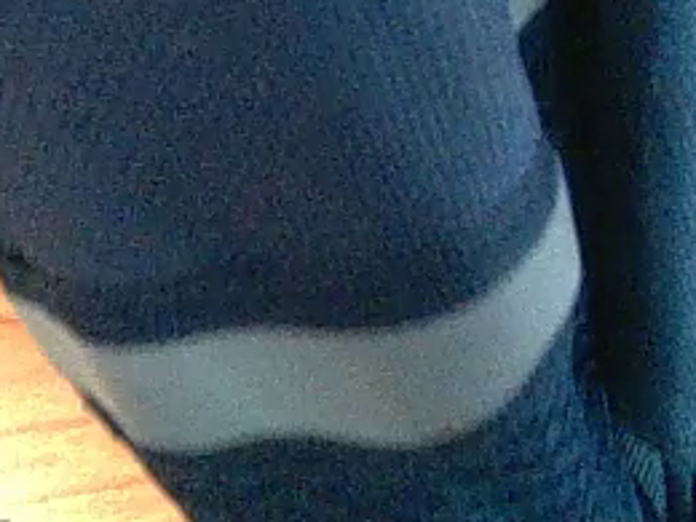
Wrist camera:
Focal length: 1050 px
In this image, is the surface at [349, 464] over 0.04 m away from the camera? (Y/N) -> Y
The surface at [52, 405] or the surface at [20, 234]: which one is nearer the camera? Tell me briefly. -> The surface at [20, 234] is nearer the lens.
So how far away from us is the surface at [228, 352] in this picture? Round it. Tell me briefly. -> Roughly 0.08 m from the viewpoint.
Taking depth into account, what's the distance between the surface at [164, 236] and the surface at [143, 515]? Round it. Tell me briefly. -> I get 0.09 m.
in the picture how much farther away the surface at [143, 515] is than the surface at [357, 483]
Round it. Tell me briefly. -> Something like 0.07 m.
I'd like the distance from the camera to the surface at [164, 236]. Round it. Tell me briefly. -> Estimated at 0.07 m.
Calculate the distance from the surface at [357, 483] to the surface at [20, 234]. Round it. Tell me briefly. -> I get 0.03 m.
